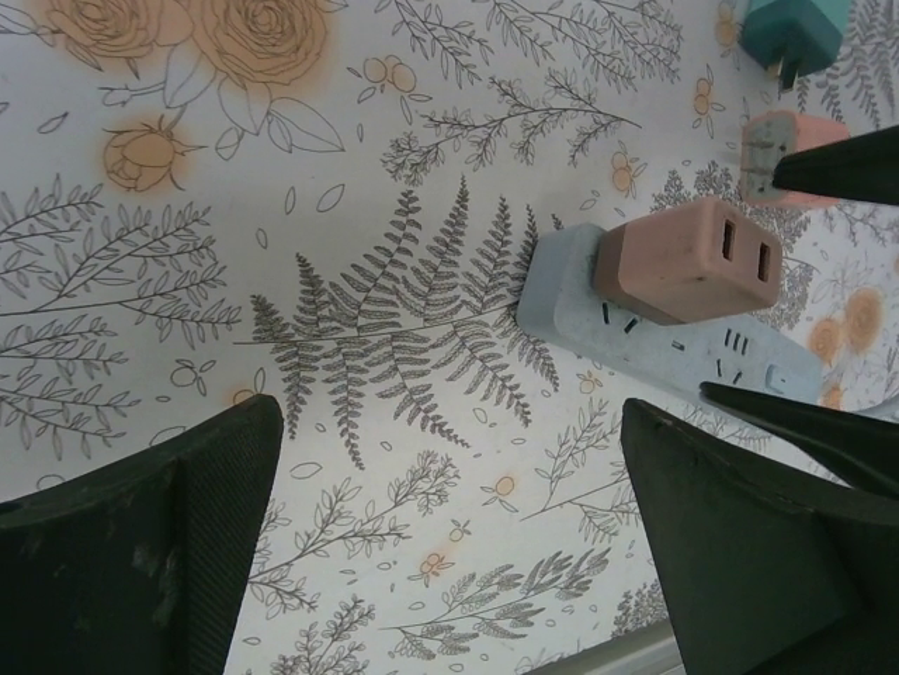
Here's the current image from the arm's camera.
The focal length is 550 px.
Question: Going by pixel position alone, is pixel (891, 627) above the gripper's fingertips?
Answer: Nope.

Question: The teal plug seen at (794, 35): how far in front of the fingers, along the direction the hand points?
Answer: Roughly 186mm.

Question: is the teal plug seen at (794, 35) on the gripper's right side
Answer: yep

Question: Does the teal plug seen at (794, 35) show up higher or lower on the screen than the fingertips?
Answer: Higher.

